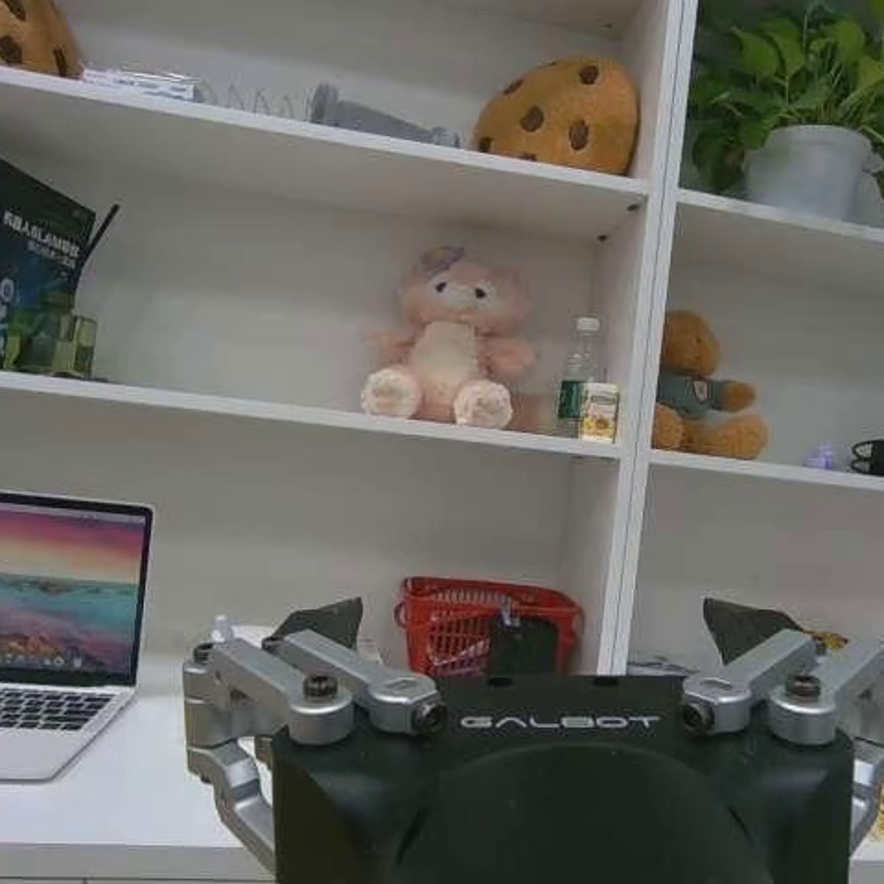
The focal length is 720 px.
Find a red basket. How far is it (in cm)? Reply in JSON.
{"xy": [444, 616], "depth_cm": 94.4}
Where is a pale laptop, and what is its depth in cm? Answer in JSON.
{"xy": [32, 581], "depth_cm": 76.9}
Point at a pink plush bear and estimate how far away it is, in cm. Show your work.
Location: (448, 363)
Endpoints: (407, 327), (521, 374)
Size in pixels = sqrt((521 - 407)^2 + (374 - 327)^2) = 123 px
True size: about 17.9 cm
Distance = focal length * true size / size in pixels = 720 * 17.9 / 123 = 104.8 cm
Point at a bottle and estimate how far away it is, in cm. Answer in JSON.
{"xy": [584, 369], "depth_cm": 102.3}
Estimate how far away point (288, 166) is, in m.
0.966
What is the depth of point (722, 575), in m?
1.207
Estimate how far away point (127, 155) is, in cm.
98.4
